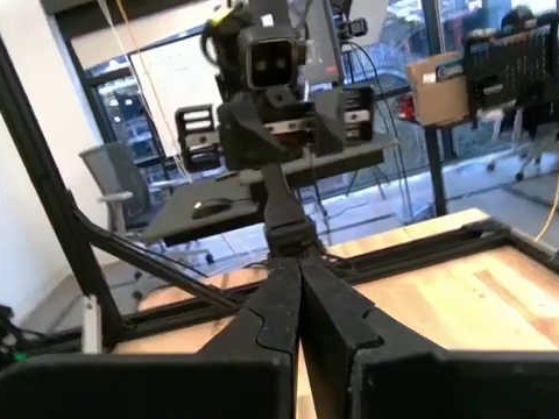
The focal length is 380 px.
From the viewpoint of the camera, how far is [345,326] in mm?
66

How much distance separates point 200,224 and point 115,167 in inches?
80.53

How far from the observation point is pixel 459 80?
6.875 ft

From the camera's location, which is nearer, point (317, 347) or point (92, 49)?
point (317, 347)

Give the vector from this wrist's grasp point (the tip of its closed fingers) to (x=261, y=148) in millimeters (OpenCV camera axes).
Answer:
(-21, -68, 194)

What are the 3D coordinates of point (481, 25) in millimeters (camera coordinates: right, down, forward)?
(1769, -1622, 3326)

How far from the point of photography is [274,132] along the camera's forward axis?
34.2cm

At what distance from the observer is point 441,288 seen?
607mm

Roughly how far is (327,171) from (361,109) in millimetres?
707

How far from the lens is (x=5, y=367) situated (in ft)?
2.285

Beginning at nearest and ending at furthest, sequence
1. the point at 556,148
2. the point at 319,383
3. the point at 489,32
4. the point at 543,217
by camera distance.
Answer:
the point at 319,383 → the point at 489,32 → the point at 543,217 → the point at 556,148

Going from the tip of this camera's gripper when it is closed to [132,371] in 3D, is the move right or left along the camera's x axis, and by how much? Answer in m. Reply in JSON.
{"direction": "left", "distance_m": 0.020}

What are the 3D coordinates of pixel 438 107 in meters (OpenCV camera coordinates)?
(0.910, -0.586, 2.180)

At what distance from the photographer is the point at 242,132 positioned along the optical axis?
30.9cm

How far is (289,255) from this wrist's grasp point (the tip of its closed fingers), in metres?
0.555

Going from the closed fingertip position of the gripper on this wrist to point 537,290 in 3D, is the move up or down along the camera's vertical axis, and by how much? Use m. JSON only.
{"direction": "down", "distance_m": 0.097}

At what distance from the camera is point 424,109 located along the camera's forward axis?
2210mm

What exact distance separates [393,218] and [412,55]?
61.21 inches

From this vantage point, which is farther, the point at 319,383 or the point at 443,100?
the point at 443,100

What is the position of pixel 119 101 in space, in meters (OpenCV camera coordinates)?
(-1.481, -0.996, 3.395)

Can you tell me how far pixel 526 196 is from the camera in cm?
270.8

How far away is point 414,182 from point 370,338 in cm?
356.8

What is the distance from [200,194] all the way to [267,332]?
4.354 ft

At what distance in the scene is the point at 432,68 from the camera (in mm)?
2130

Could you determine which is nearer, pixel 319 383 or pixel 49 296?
pixel 319 383

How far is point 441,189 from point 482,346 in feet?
7.667

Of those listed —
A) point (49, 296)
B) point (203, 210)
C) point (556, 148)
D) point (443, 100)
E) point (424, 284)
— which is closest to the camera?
point (424, 284)
